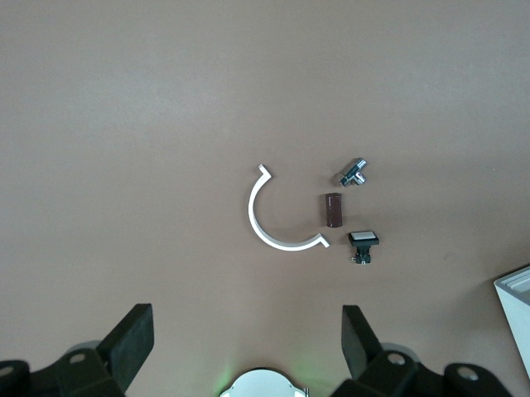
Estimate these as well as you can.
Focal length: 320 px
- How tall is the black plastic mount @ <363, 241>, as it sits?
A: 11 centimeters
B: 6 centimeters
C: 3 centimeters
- C
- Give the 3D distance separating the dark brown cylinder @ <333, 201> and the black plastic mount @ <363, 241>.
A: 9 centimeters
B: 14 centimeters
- A
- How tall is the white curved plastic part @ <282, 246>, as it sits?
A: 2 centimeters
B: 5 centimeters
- A
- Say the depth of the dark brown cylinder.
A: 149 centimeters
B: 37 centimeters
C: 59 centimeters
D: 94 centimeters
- C
